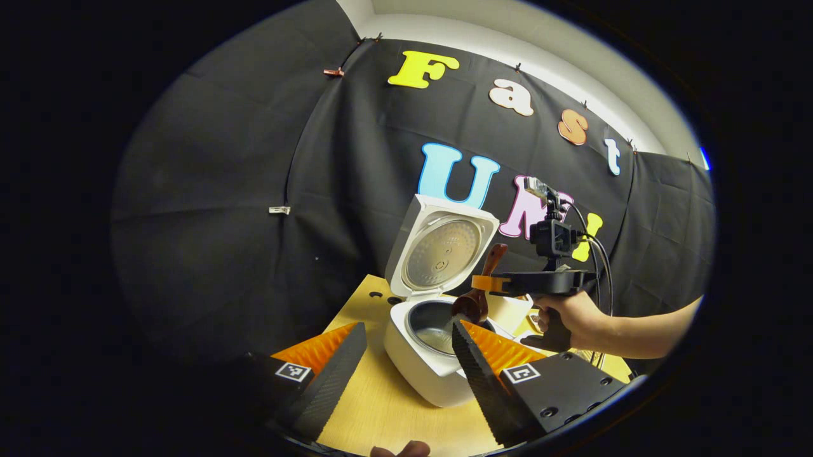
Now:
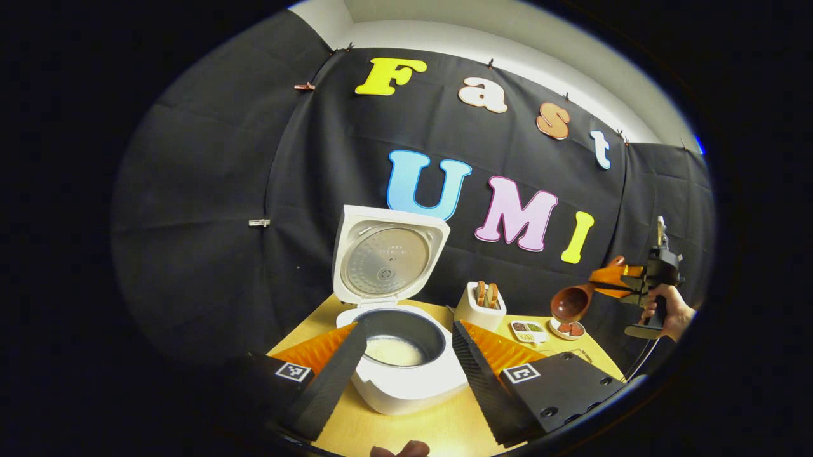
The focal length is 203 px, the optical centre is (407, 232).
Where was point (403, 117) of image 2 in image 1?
[436, 111]
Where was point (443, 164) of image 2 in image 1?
[474, 160]
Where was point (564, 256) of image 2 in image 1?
[574, 254]
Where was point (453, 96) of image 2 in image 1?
[484, 95]
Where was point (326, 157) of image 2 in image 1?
[356, 145]
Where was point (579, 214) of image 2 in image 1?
[590, 216]
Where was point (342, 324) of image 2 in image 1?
[393, 316]
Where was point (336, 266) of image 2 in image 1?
[401, 256]
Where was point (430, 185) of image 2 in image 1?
[460, 180]
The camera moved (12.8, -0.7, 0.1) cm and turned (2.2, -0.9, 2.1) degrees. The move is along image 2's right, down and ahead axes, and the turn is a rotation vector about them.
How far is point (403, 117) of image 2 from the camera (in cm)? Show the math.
In image 1: (436, 111)
Lens distortion: too large to triangulate
Depth: about 71.0 cm
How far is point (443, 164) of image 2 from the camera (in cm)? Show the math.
In image 1: (474, 160)
Lens distortion: too large to triangulate
Depth: about 74.8 cm
